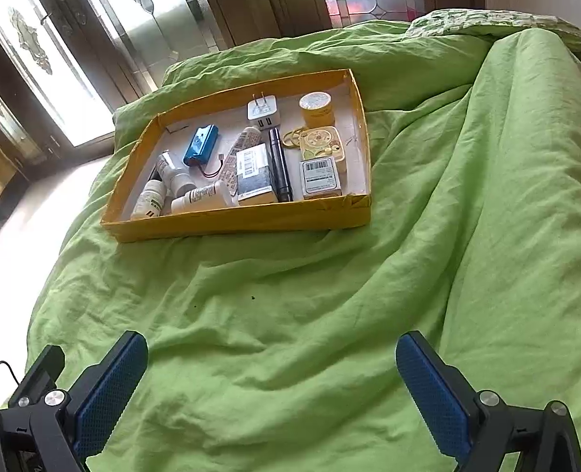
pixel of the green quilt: (363, 311)
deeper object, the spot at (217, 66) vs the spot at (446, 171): The spot at (217, 66)
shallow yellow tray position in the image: (238, 221)
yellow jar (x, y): (316, 109)
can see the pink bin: No
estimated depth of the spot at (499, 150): 7.8in
